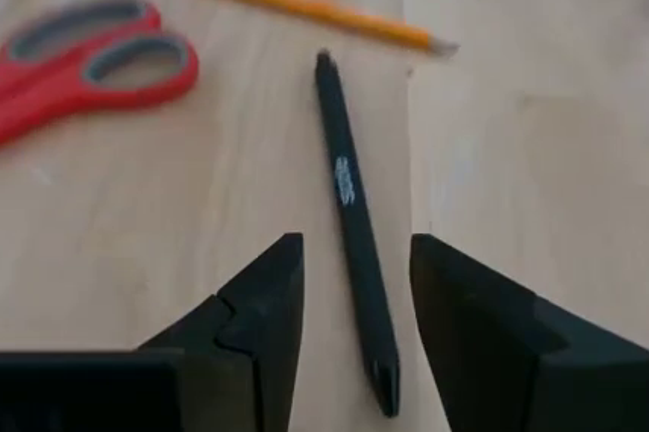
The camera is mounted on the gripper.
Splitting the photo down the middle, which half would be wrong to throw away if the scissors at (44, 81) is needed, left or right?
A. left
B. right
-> A.
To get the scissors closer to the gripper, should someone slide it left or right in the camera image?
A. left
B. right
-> B.
